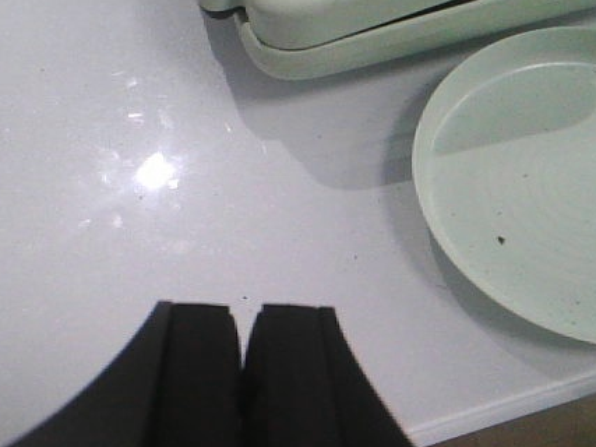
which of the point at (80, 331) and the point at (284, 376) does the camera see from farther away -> point at (80, 331)
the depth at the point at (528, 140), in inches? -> 15.4
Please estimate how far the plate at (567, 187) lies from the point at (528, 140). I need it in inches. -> 1.3
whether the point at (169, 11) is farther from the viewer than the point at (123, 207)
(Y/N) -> Y
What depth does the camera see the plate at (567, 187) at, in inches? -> 14.9
